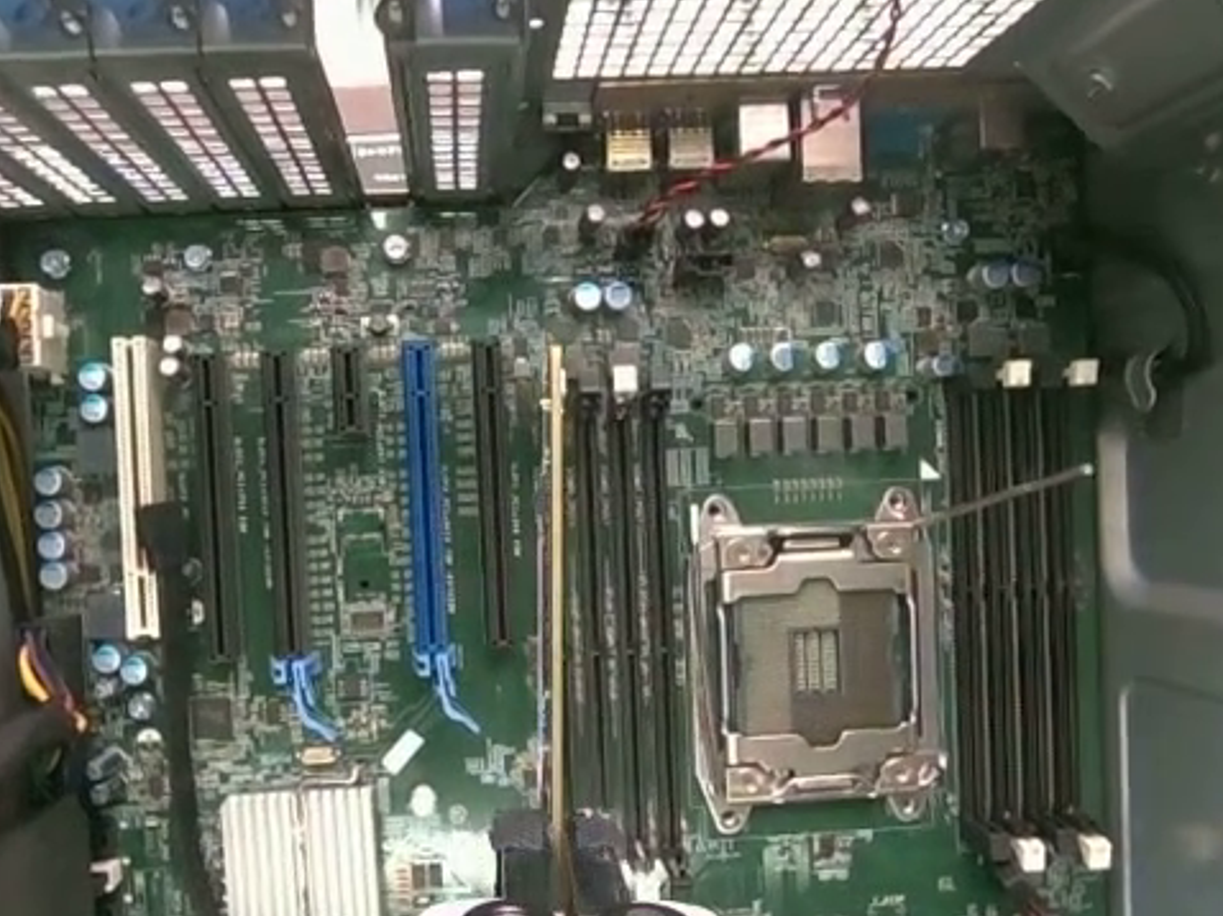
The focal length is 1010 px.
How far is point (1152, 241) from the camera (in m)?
0.285
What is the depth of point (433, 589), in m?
0.296
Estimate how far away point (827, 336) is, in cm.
30.7
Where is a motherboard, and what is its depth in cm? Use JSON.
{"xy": [809, 697], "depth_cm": 30.6}
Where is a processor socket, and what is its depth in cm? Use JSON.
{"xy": [814, 617], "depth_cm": 30.6}
